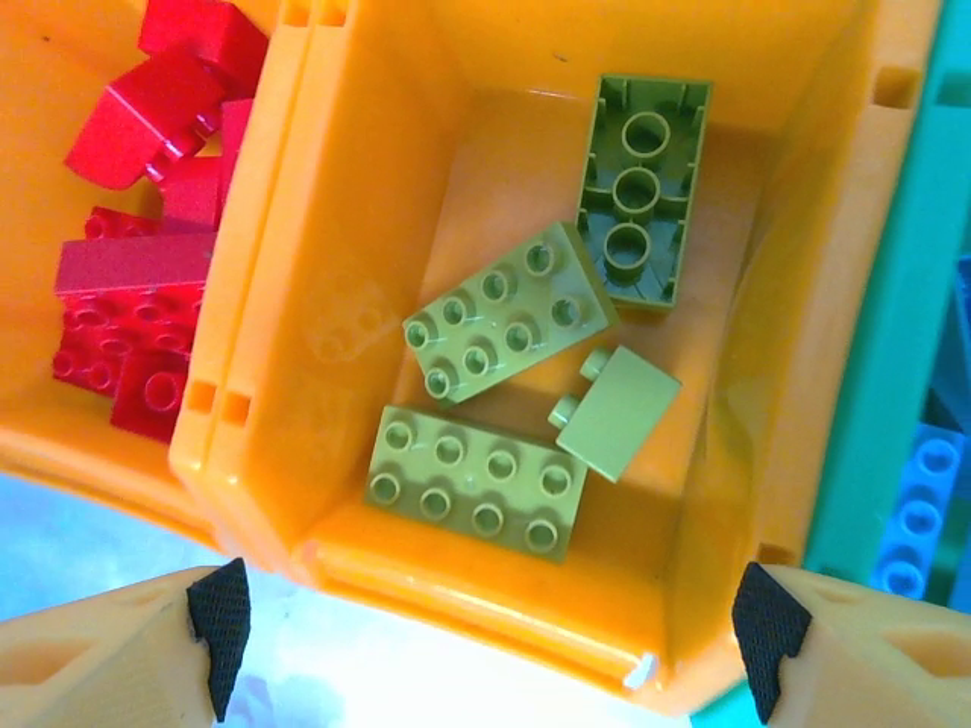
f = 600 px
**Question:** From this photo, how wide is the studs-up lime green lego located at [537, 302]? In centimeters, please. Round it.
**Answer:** around 3 centimeters

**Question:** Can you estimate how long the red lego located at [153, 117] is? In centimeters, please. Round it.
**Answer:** around 5 centimeters

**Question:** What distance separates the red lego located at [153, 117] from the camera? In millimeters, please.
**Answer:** around 171 millimeters

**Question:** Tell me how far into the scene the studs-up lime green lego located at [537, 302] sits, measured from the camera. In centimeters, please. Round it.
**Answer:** around 17 centimeters

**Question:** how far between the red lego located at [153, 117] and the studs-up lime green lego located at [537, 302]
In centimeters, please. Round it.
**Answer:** around 12 centimeters

